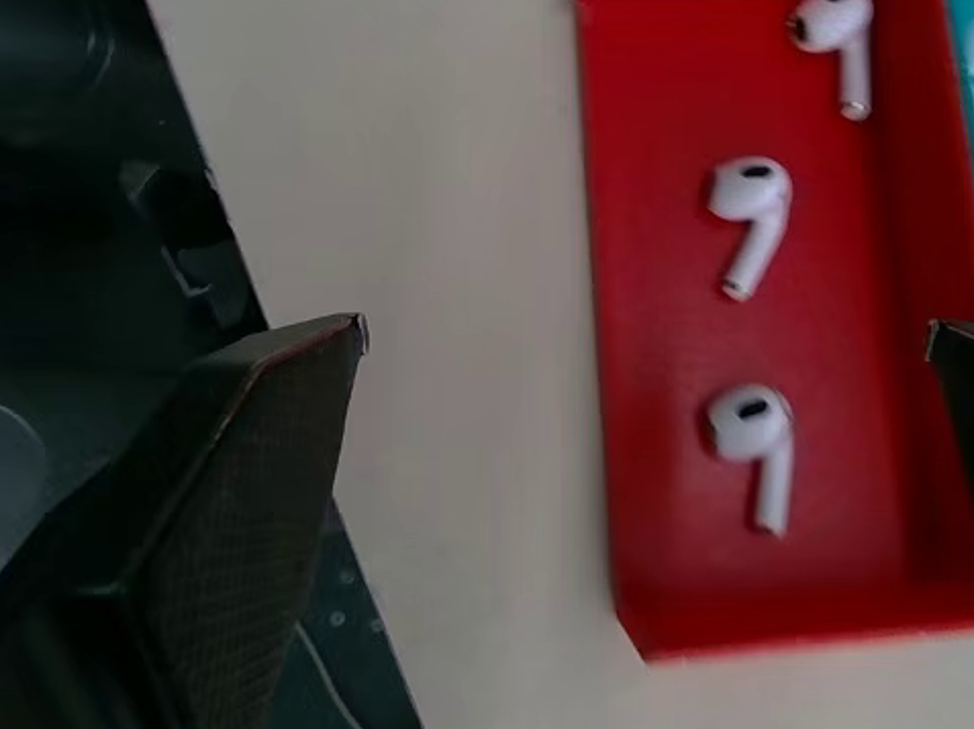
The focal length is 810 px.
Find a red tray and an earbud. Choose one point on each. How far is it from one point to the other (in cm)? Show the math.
Red tray: at (870, 231), depth ≈ 24.2 cm
Earbud: at (834, 19), depth ≈ 24.1 cm
Offset in the image plane ≈ 6.5 cm
Depth offset = 24.2 - 24.1 = 0.1 cm
Distance = √(offset in the image plane² + depth offset²) = √(6.5² + 0.1²) = 6.5 cm
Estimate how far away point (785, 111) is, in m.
0.246
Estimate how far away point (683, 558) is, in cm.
21.0
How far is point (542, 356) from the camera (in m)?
0.221
